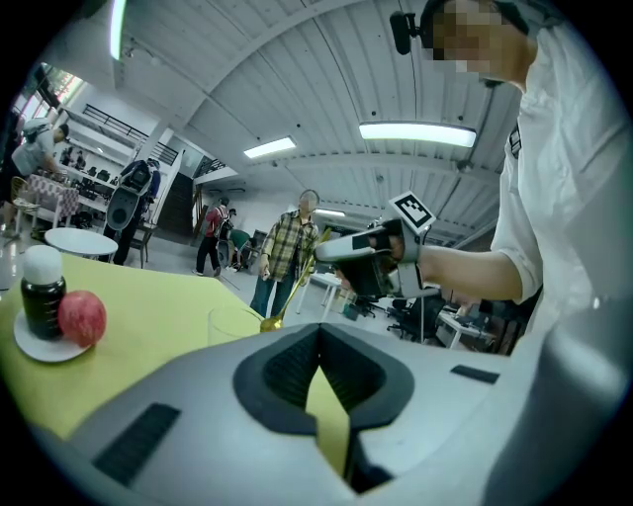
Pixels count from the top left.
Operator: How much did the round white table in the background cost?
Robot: Can't tell from the photo.
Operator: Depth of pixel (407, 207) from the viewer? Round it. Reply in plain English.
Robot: That's 20 centimetres.
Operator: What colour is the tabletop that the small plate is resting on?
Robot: The tabletop is yellow.
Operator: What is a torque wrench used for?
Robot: It is used to tighten a bolt or nut to a specific torque.
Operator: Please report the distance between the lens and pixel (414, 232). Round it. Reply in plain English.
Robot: It's roughly 18 centimetres from the lens.
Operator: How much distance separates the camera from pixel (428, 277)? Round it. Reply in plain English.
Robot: It's about 20 centimetres away.
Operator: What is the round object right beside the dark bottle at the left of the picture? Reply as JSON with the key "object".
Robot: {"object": "red fruit that looks like an apple or pomegranate"}
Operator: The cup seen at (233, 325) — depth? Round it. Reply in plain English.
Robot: I'd say 17 centimetres.
